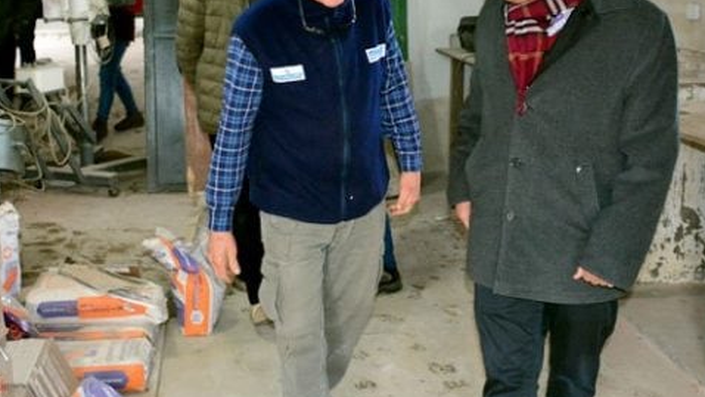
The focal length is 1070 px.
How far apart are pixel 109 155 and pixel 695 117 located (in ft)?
14.4

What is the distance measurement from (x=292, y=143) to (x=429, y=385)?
119 centimetres

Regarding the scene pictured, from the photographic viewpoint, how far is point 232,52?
2543mm

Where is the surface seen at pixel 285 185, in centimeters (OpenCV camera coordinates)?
(-16, -3, 257)

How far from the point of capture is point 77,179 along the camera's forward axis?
595 cm

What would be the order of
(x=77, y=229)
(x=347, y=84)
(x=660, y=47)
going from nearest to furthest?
(x=660, y=47) < (x=347, y=84) < (x=77, y=229)

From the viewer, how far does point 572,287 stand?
7.58ft

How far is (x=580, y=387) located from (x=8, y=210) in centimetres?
220

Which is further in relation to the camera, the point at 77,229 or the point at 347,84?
the point at 77,229

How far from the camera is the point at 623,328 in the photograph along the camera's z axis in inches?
155

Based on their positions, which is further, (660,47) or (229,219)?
(229,219)

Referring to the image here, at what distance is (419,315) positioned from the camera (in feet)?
13.3

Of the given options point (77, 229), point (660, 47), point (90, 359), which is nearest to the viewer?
point (660, 47)

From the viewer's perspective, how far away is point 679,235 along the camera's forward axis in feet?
14.2

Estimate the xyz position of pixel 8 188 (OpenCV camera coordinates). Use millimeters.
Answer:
(-1953, -58, 6002)

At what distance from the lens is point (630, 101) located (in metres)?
2.20

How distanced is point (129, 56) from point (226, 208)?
9.35 m

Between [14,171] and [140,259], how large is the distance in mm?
1095

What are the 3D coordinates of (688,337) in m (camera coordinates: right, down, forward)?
(1.18, 0.49, 3.82)

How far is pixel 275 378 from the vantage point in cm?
348

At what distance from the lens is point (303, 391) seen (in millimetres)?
2620

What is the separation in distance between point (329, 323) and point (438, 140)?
353 cm

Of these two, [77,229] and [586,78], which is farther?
[77,229]
